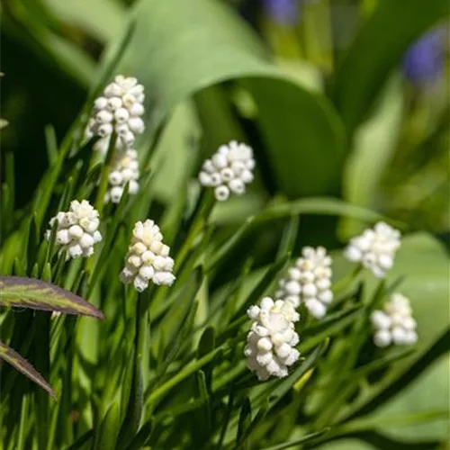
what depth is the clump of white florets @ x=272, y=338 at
56.2 cm

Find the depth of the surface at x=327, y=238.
93.0 cm

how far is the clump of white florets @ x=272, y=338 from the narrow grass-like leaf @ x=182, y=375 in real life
7.3 cm

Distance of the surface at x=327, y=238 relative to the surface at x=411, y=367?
20.0 cm

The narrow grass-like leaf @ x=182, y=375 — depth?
62.3 cm

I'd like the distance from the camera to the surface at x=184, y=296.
68.5 cm

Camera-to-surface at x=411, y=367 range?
74.2 cm

